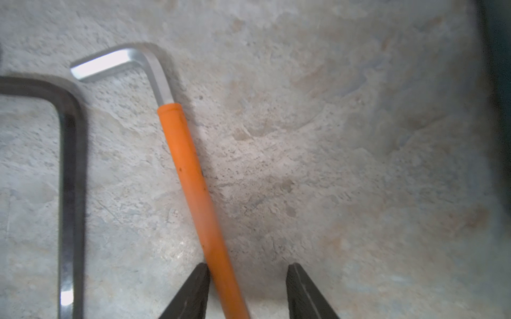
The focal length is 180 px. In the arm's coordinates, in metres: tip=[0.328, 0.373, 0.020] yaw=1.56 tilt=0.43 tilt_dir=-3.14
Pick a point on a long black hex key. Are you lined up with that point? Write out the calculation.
Long black hex key: at (73, 231)
Going straight down, the gripper lands at: (250, 264)
Gap right in the image ≈ -0.091 m
Gap up in the image ≈ 0.019 m
Image right, in the arm's axes = (cos(yaw), sin(yaw)) = (cos(1.56), sin(1.56)) = (0.011, 1.000)
Image up, in the arm's axes = (-sin(yaw), cos(yaw)) = (-1.000, 0.011)
Move = gap right × image right + gap up × image up = -0.091 × (0.011, 1.000) + 0.019 × (-1.000, 0.011) = (-0.020, -0.091) m
New position = tip + move = (0.328, 0.373) + (-0.020, -0.091) = (0.308, 0.282) m
Distance to move = √((-0.020)² + (-0.091)²) = 0.093 m
Lined up (within 0.02 m)? 0.093 ≥ 0.02, so no
